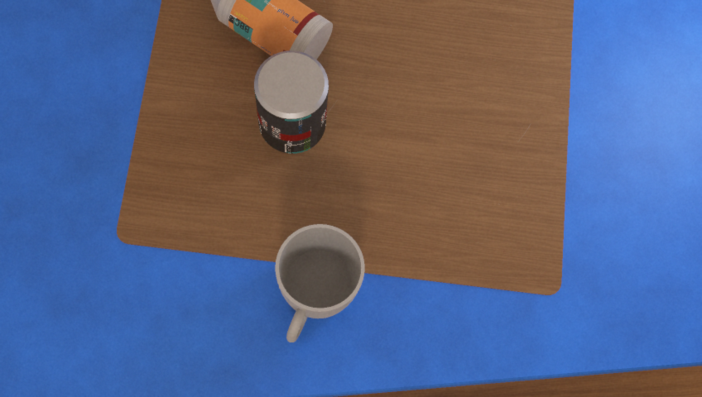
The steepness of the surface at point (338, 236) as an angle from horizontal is 87°.
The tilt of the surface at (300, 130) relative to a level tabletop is 90°.
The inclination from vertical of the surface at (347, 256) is 6°.
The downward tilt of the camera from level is 73°.
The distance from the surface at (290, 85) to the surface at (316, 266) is 0.193 metres.
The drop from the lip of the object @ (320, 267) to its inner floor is 0.074 metres.
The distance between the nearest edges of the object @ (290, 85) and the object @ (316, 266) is 0.103 metres.
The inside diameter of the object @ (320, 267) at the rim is 0.080 metres.
